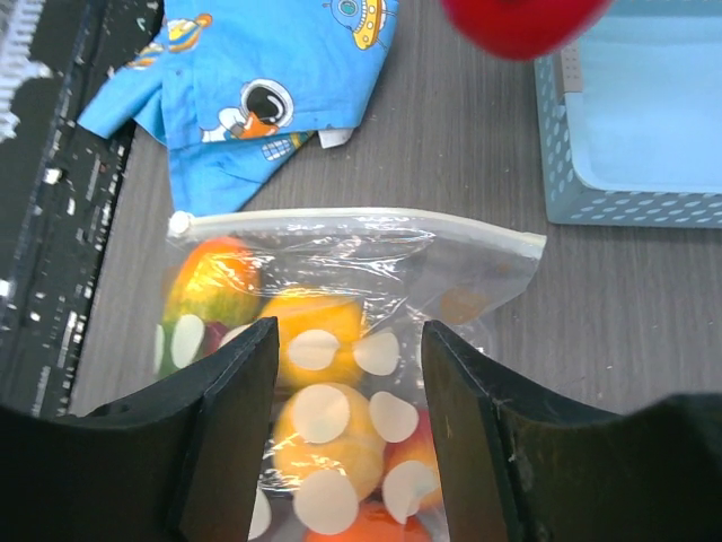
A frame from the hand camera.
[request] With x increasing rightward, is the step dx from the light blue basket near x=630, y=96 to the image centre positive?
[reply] no
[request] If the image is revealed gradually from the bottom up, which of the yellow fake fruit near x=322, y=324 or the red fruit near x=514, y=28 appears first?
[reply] the yellow fake fruit
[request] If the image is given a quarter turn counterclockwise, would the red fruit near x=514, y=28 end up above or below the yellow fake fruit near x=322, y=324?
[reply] above
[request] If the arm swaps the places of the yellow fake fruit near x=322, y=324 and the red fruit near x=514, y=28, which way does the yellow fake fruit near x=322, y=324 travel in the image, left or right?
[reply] right
